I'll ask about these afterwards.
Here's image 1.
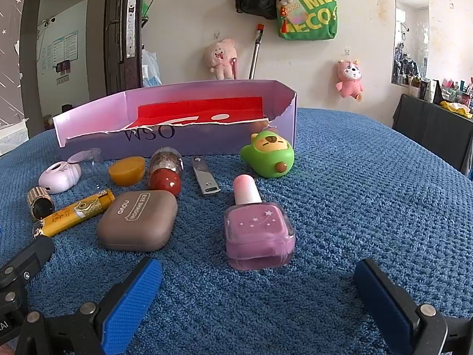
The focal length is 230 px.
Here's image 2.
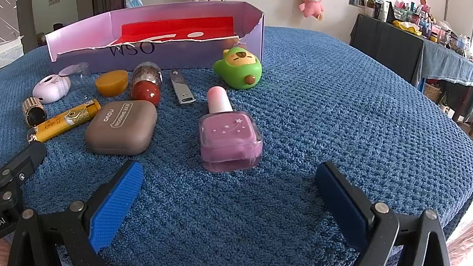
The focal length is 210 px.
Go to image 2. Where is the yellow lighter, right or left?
left
